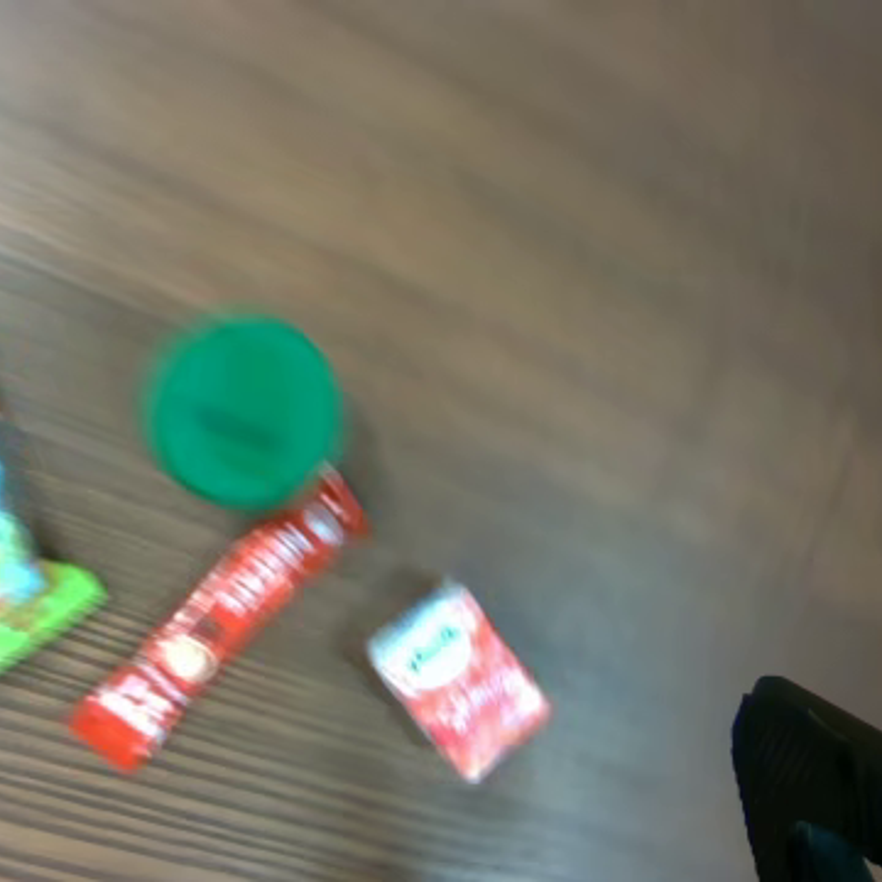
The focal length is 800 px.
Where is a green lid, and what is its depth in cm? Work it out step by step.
Location: (241, 393)
Endpoints: (175, 341), (310, 476)
Apparent size = √((310 − 175)² + (476 − 341)²) = 191 px
Real size ≈ 6.5 cm
Depth = focal length × real size ÷ apparent size = 800 × 6.5 ÷ 191 = 27.2 cm
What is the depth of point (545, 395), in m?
0.394
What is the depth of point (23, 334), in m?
0.329
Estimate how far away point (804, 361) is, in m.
0.437
